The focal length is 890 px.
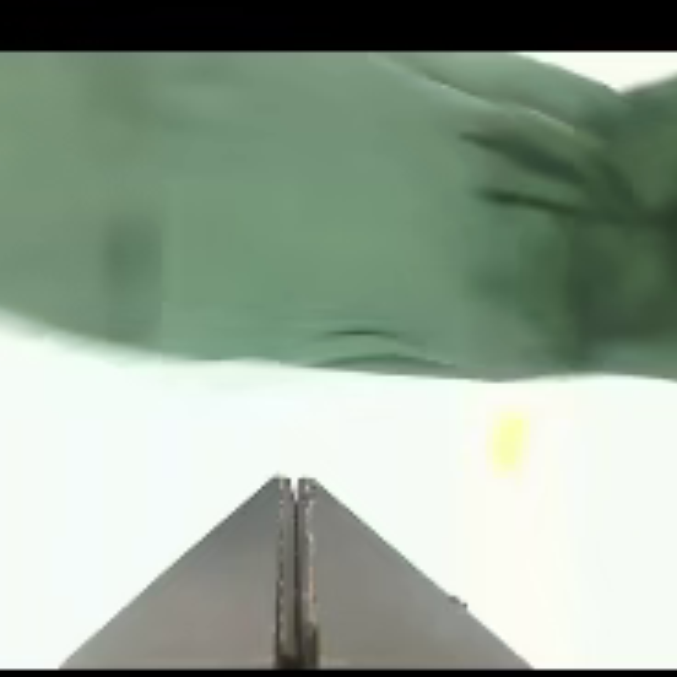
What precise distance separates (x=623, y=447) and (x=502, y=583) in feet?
0.395

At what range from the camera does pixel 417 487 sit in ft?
1.432

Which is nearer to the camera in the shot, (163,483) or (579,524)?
(163,483)

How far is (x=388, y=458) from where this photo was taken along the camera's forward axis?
1.394ft

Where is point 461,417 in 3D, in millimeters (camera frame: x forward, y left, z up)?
(452, -63, -40)

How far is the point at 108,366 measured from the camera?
34.3 cm

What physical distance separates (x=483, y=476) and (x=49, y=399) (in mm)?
233

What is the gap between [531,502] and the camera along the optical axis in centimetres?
48.6

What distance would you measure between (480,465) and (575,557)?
9.9cm

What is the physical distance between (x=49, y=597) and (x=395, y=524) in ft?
0.557

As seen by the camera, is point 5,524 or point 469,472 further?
point 469,472

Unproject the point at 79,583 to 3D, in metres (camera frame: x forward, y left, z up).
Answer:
(0.337, 0.101, -0.095)

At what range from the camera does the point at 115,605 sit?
1.134ft

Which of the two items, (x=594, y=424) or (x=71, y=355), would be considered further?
(x=594, y=424)

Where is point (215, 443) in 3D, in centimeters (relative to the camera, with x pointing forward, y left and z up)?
(37.1, 5.2, -4.4)

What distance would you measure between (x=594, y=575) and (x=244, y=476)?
25.1 centimetres

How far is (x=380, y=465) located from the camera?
1.385ft

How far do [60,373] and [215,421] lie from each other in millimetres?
69

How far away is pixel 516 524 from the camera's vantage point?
0.479m

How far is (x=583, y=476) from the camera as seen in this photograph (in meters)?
0.511

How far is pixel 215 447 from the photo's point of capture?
0.371 meters
